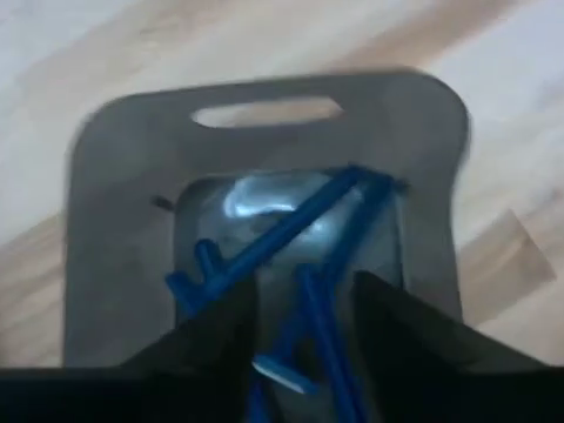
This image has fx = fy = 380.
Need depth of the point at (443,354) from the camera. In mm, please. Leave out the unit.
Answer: 62
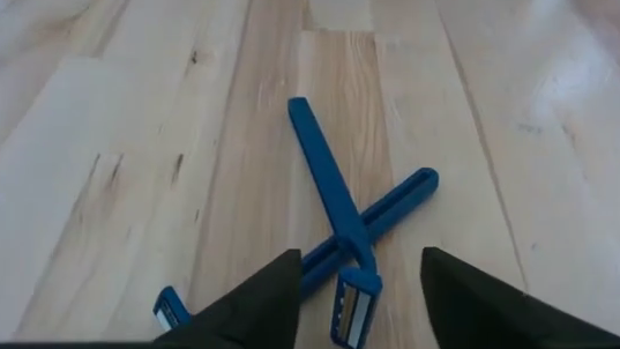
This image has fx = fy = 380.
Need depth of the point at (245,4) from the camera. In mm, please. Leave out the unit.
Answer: 258
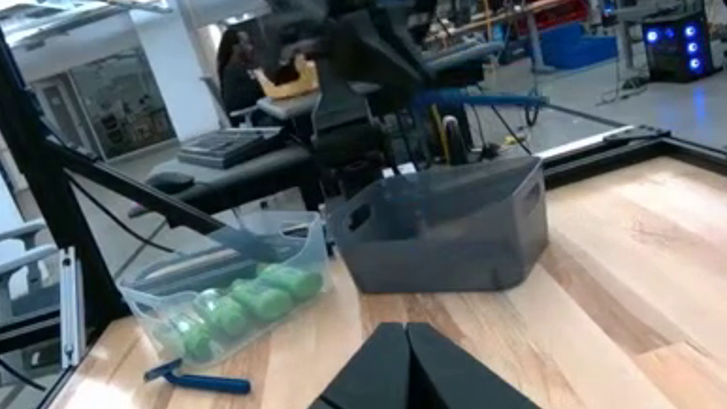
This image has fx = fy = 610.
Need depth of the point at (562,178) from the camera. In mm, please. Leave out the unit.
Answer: 764
